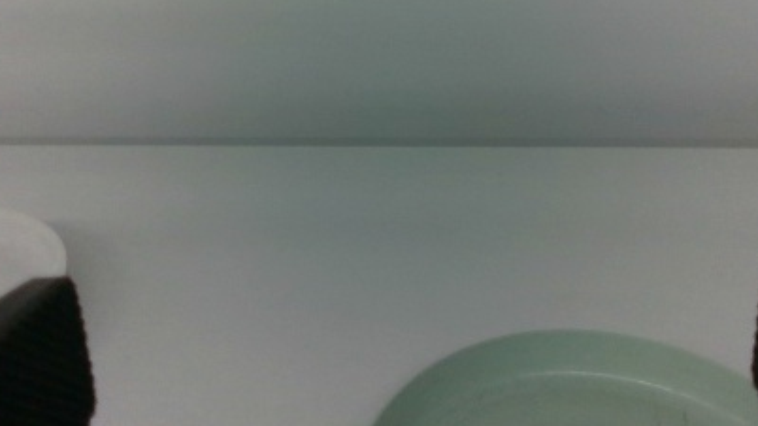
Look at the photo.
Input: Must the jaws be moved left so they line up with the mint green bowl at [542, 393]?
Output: No
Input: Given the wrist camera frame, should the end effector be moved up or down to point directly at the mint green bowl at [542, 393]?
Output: down
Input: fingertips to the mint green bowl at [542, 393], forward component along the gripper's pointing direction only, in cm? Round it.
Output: 23
